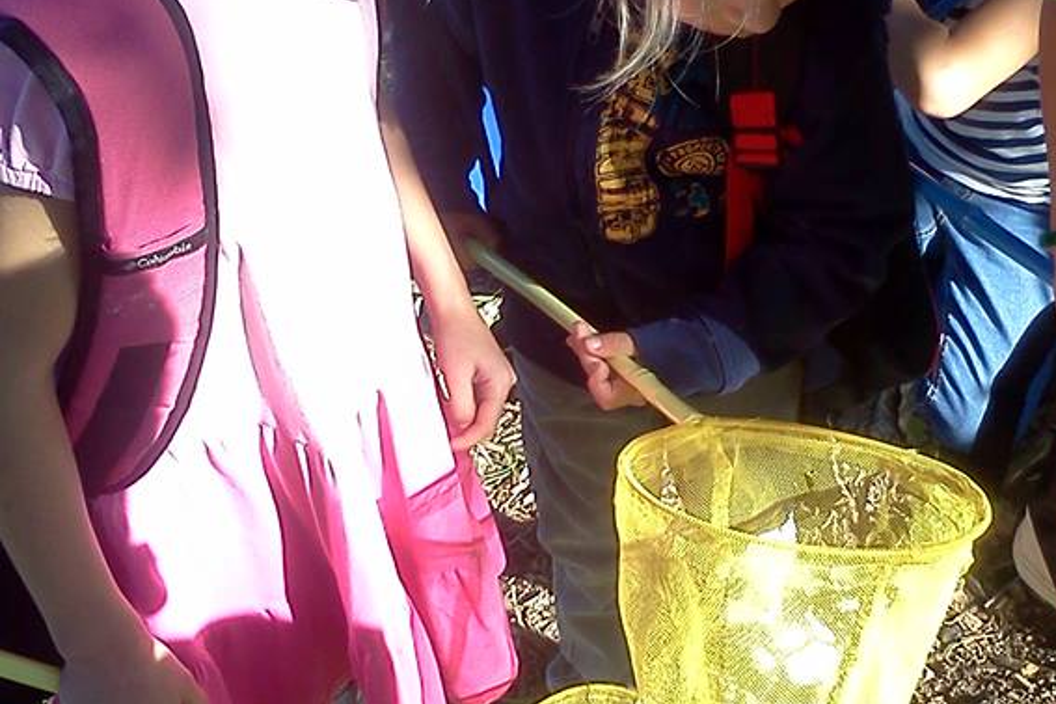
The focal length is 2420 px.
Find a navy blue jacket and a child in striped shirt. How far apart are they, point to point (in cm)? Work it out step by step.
Navy blue jacket: pixel (662, 159), depth ≈ 145.7 cm
Child in striped shirt: pixel (965, 82), depth ≈ 161.6 cm
Difference in the image plane ≈ 21.2 cm
Depth difference = 161.6 - 145.7 = 15.9 cm
Straight-line distance = √(difference in the image plane² + depth difference²) = √(21.2² + 15.9²) = 26.5 cm
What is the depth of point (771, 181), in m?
1.46
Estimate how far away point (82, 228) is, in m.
1.19
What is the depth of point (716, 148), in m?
1.45
